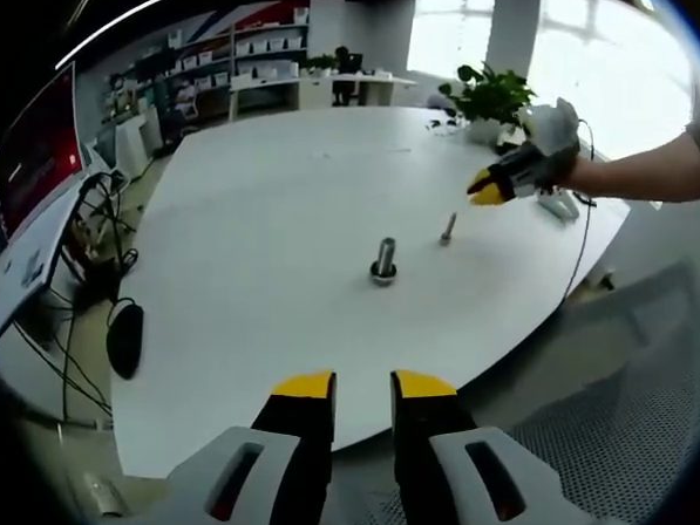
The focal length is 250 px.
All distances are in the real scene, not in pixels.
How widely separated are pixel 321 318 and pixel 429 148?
2.180 feet

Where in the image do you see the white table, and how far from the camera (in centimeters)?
(262, 211), 43.8 centimeters

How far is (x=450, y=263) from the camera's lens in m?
0.370

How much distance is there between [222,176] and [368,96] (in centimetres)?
315.8

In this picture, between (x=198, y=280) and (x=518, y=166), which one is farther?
(x=198, y=280)

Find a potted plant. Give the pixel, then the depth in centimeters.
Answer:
(490, 94), 67.5 centimeters

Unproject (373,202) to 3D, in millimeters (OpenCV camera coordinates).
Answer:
(45, -117, 470)

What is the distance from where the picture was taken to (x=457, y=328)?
0.292m

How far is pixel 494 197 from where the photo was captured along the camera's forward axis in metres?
0.291

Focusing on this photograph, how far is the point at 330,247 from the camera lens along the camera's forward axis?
0.381 metres

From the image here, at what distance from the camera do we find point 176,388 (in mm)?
215

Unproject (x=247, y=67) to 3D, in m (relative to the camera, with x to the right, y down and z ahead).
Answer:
(-2.052, -3.841, 3.459)

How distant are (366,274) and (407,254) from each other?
78 mm

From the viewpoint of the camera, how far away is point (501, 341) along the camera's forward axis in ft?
0.908

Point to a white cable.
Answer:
[582,247]

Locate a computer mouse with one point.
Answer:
(124,338)

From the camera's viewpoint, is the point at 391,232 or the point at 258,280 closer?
the point at 258,280

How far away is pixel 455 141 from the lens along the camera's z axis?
0.804 meters

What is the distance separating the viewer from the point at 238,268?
13.55 inches

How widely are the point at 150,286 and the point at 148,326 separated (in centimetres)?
7.8

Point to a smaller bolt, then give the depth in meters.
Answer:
[448,227], 0.401 meters

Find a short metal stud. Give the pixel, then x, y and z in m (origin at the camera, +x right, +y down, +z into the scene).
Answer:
[384, 258], at (0.042, -0.005, 0.307)

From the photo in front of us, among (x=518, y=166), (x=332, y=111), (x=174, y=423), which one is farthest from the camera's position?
(x=332, y=111)
